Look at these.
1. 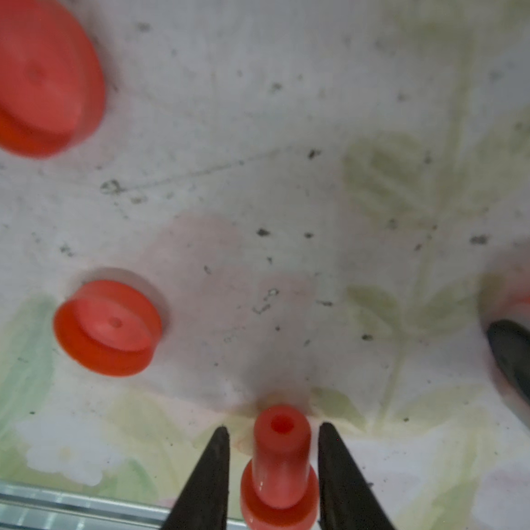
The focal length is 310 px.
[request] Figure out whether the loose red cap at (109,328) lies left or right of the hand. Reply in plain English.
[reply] Relative to the gripper, the loose red cap at (109,328) is on the left.
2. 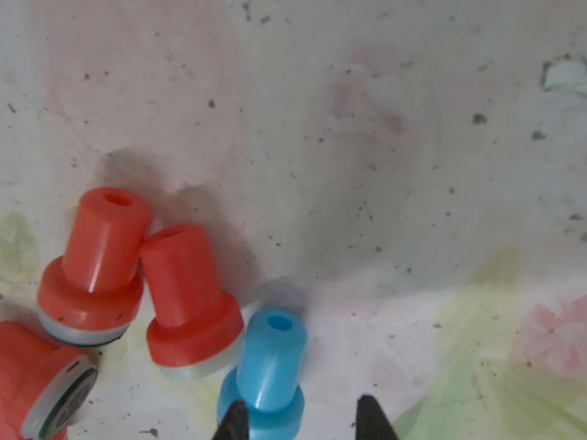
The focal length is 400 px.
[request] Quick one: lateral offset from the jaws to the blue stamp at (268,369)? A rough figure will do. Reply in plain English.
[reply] Compared with the fingertips, the blue stamp at (268,369) sits off to the side by 9 mm left.
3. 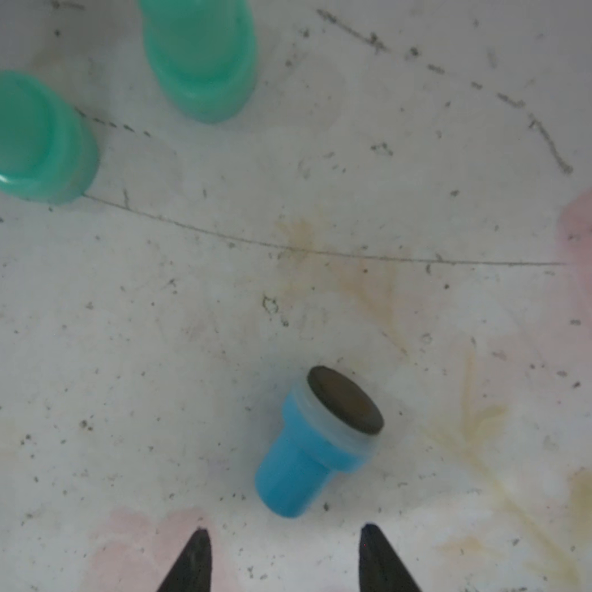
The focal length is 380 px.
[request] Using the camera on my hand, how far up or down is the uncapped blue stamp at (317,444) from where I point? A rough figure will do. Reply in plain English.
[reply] Seen from the wrist camera, the uncapped blue stamp at (317,444) sits off the gripper axis vertically, at 24 mm up.
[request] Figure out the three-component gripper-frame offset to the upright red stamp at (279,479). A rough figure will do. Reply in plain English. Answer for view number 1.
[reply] To bring the fingertips to the upright red stamp at (279,479), the gripper must move 2 mm right, 2 mm down and 9 mm back.
